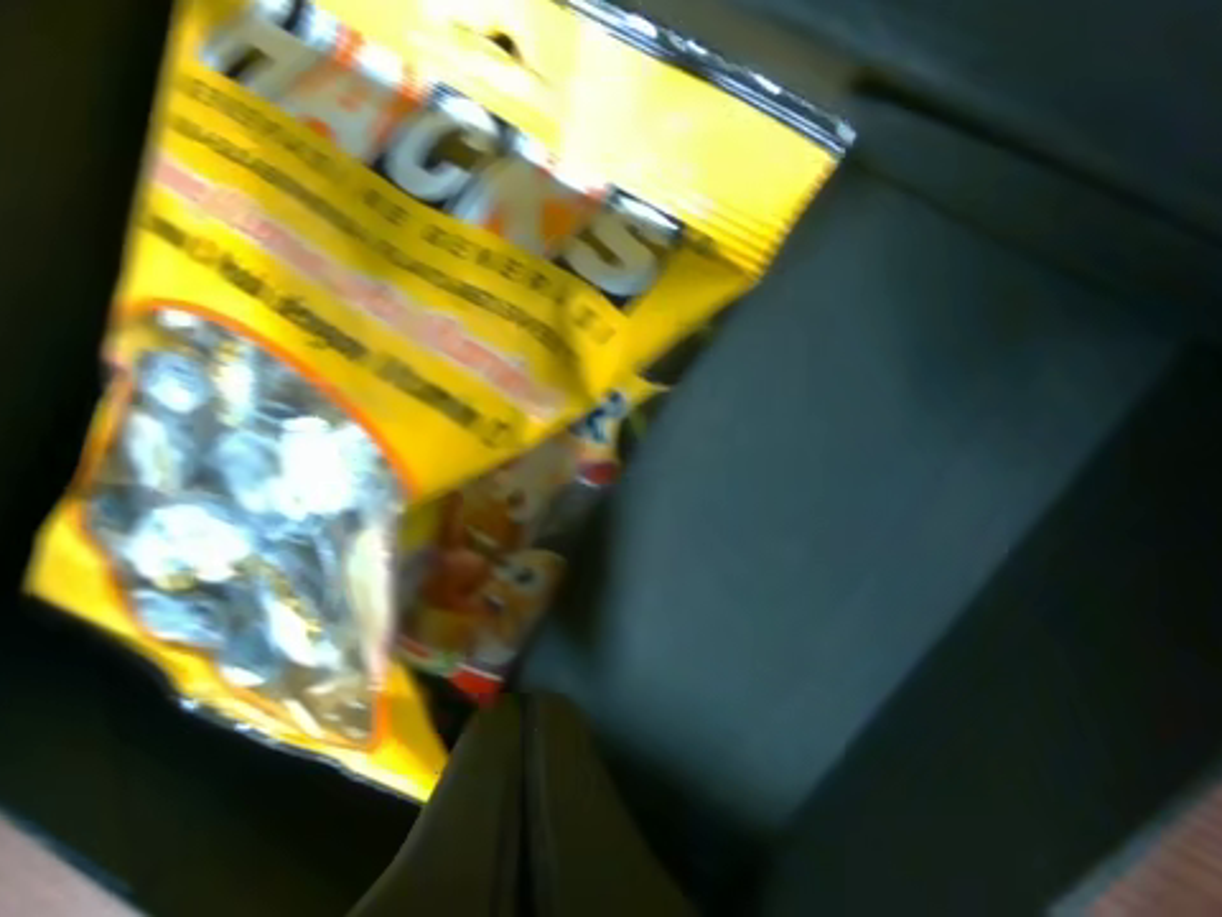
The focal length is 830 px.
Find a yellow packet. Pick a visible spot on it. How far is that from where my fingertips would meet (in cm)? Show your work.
Where the fingertips would meet: at (510, 758), depth ≈ 9.5 cm
Yellow packet: at (477, 189), depth ≈ 13.3 cm
Forward = object depth − fingertip depth = 13.3 − 9.5 = 3.8 cm
Right of the fingertips ≈ -0.5 cm
Down from the fingertips ≈ -7.8 cm
Total distance = √(forward² + right² + down²) = √(3.8² + (-0.5)² + (-7.8)²) = 8.7 cm
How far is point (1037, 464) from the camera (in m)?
0.159
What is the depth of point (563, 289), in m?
0.133
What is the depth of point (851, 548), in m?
0.174
